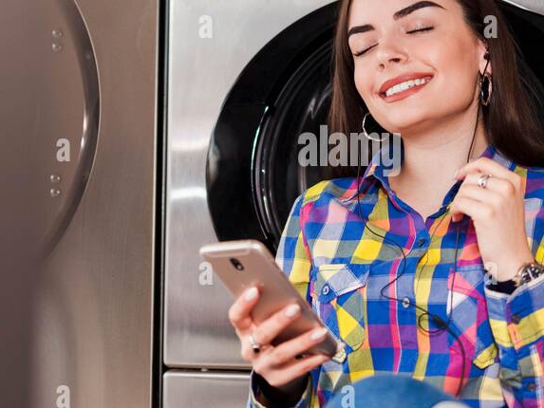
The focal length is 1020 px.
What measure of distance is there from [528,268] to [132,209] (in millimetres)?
642

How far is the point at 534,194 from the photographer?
1097mm

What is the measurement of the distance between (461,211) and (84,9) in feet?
2.37

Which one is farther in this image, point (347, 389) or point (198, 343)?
point (198, 343)

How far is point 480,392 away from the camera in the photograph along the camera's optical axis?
40.6 inches

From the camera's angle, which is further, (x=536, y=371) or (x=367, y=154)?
(x=367, y=154)

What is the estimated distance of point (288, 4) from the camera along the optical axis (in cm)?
137

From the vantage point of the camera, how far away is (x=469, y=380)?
105 cm

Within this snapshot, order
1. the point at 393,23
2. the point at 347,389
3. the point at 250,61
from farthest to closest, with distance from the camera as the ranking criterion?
the point at 250,61 → the point at 393,23 → the point at 347,389

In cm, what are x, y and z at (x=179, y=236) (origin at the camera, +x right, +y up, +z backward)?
(-13, -4, -141)

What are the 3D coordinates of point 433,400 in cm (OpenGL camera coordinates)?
(12, -14, -73)

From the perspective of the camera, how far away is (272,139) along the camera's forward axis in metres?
1.36

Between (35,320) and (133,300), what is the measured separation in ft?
0.45

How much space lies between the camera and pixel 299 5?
1366 millimetres

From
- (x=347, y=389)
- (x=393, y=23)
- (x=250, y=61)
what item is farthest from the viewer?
(x=250, y=61)

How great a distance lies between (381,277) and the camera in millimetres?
1113

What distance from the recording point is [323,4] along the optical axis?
1.35 meters

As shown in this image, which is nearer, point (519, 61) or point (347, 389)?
point (347, 389)

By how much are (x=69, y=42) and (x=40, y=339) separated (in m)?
0.42

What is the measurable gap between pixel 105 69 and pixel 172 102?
0.38ft

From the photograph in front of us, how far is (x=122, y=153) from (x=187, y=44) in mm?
177

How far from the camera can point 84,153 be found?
145 cm

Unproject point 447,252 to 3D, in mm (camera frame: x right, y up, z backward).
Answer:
(192, -53, -1098)
